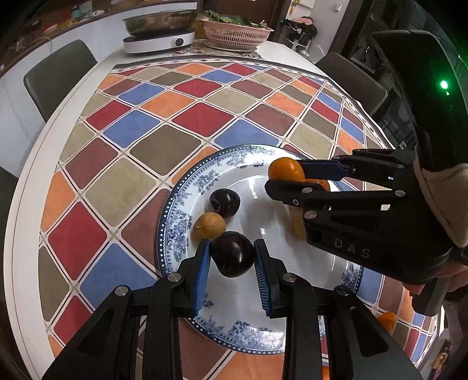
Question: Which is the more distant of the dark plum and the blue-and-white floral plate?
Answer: The blue-and-white floral plate sits farther back.

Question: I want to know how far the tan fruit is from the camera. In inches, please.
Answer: It's about 5.5 inches away.

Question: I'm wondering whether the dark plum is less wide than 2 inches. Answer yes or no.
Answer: yes

